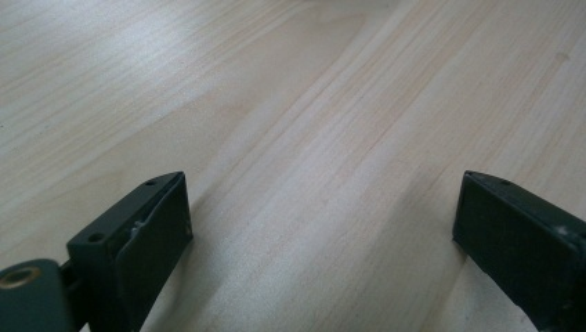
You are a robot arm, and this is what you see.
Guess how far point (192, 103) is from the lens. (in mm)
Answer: 127
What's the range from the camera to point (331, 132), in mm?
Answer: 121
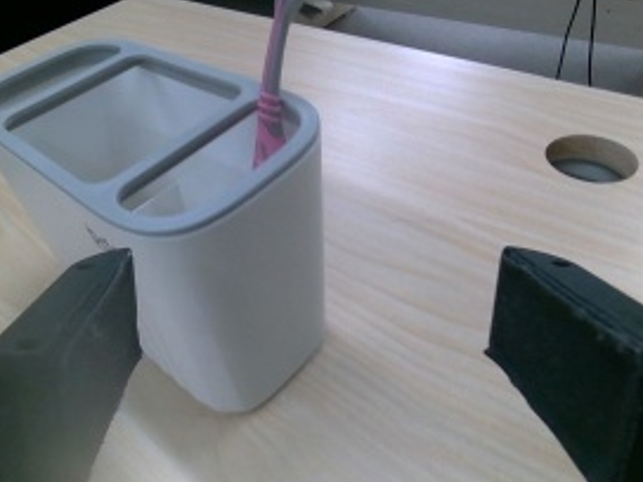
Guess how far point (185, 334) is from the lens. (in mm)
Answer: 171
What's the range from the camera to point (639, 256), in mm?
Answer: 271
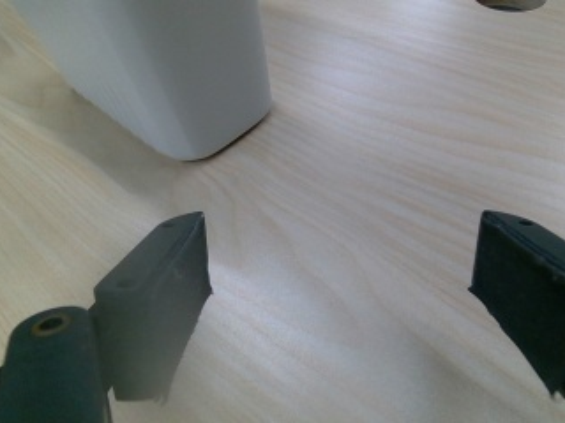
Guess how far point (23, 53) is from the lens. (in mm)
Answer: 301
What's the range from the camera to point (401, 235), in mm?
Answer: 155
